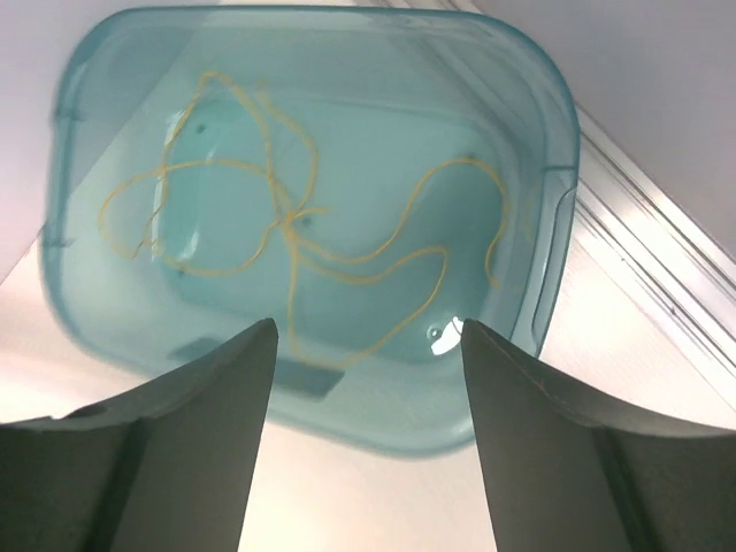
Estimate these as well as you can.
What depth does the camera see the surface at column 521, row 232 at?
[a] 3.9 cm
[b] 14.5 cm
[c] 27.9 cm
[d] 7.5 cm
[c]

How far from the surface at column 41, row 332 is the surface at column 720, row 173?
[a] 19.9 cm
[b] 35.1 cm
[c] 61.7 cm
[d] 11.3 cm
[c]

Estimate the camera's range to the surface at column 79, row 355.
[a] 44.9 cm
[b] 23.7 cm
[a]

What's the depth of the surface at column 697, row 161 in this frame?
[a] 29.7 cm
[b] 93.6 cm
[c] 16.7 cm
[d] 52.7 cm
[a]

Pick the farther one: the surface at column 495, row 155 or the surface at column 186, row 138.
[a] the surface at column 495, row 155
[b] the surface at column 186, row 138
[b]

What depth would a depth sensor at the camera report for the surface at column 720, row 173?
[a] 51.7 cm
[b] 29.3 cm
[c] 91.1 cm
[d] 16.6 cm
[b]

How far apart are the surface at column 521, row 232 and the surface at column 186, row 138 in real space, point to point?
[a] 30.3 cm
[b] 56.0 cm
[a]

How far into the scene is the surface at column 41, row 332, counting from the camera?
[a] 188.6 cm
[b] 46.6 cm
[c] 93.8 cm
[d] 379.4 cm
[b]

